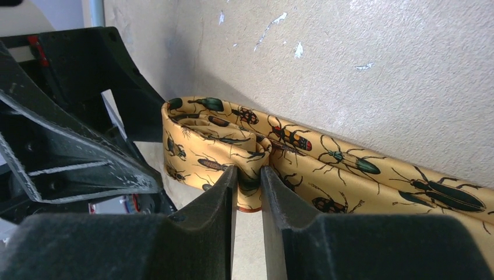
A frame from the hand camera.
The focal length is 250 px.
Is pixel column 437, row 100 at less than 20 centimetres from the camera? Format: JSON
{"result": true}
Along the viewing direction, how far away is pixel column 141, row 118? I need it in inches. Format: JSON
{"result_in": 8.8}
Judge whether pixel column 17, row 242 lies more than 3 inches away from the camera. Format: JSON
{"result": false}
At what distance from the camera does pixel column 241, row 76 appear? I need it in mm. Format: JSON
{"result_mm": 170}
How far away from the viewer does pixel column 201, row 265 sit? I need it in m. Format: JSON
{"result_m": 0.057}
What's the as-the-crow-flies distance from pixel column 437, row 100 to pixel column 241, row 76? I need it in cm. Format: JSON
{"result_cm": 11.2}
